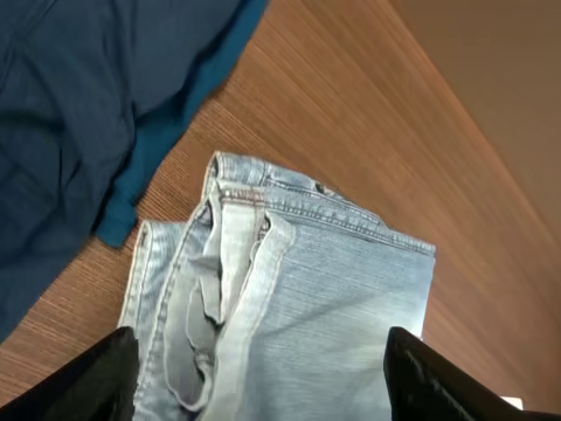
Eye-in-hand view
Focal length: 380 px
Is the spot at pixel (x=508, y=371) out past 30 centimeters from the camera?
Yes

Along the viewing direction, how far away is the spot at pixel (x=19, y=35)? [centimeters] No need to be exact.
Approximately 19 centimeters

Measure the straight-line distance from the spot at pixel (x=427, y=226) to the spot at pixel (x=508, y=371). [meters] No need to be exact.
Approximately 0.25 meters

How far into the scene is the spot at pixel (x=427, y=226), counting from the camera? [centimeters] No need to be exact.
Approximately 44 centimeters

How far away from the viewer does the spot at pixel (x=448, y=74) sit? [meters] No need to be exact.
Approximately 0.47 meters

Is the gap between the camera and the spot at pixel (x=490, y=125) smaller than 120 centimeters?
Yes

